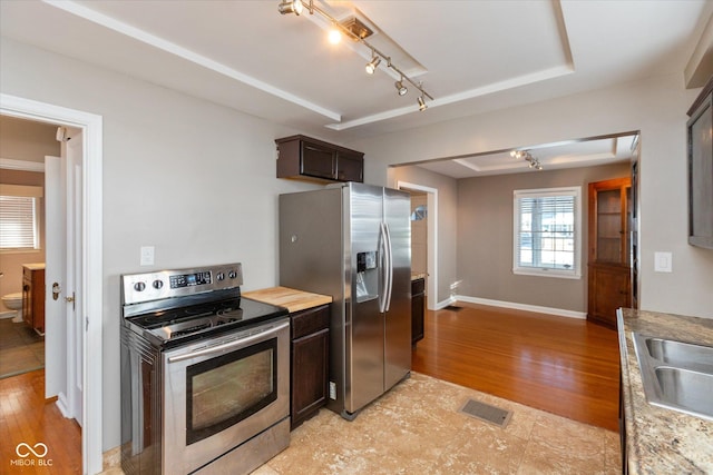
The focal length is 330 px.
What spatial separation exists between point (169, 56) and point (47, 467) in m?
2.59

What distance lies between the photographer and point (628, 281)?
460 centimetres

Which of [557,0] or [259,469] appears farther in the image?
[259,469]

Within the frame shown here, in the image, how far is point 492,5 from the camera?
5.17 ft

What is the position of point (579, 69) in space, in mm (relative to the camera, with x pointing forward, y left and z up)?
(2102, -1412, 1063)

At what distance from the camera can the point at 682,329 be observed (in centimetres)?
180

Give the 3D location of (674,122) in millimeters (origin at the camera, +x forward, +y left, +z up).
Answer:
(2135, -2042, 737)

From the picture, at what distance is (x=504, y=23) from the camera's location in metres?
1.72

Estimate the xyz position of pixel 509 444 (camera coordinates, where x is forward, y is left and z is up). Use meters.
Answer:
(2.22, -1.02, -1.39)

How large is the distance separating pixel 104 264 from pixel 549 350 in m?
4.43

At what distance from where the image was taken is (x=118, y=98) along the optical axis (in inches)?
82.6

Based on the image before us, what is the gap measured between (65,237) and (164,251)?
111 centimetres

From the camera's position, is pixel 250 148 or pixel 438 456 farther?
pixel 250 148

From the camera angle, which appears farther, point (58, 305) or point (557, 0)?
point (58, 305)

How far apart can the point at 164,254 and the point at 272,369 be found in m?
1.10

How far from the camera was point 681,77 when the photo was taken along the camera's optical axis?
2111 millimetres

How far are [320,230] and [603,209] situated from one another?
475 cm

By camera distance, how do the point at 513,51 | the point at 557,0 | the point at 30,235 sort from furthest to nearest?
1. the point at 30,235
2. the point at 513,51
3. the point at 557,0

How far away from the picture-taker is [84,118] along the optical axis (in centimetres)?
195

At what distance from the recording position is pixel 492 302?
6.16 metres

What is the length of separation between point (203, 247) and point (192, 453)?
136cm

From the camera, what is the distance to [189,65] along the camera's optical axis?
2.03m

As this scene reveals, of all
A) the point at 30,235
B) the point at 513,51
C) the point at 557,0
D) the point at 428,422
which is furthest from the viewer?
the point at 30,235
